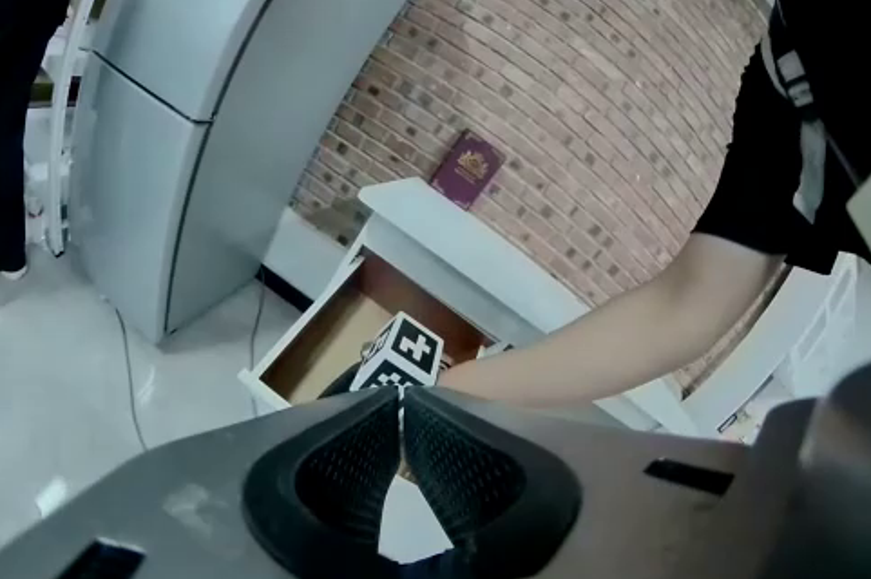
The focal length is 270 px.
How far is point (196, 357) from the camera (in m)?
0.70
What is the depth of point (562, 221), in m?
0.87
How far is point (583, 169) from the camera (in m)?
0.80
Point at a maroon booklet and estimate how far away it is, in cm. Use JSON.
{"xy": [462, 170], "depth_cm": 83.9}
